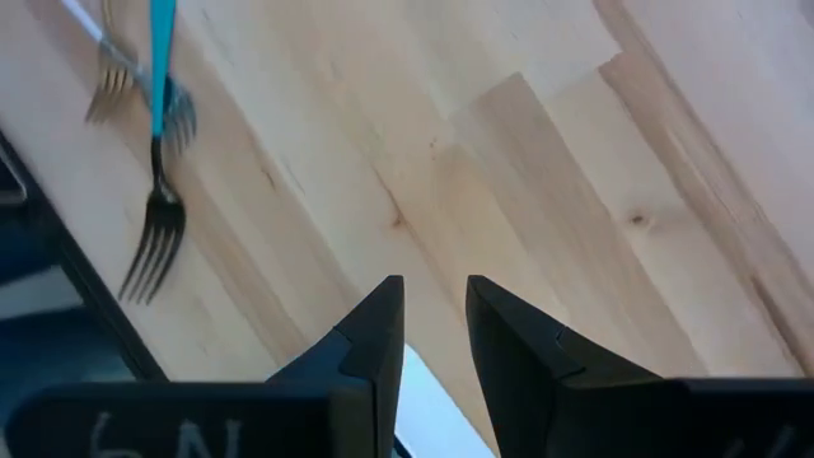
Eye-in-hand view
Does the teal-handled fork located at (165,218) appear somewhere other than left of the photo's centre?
no

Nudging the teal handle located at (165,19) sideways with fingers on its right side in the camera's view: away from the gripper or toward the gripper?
away from the gripper

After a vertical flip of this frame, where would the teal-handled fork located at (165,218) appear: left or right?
left

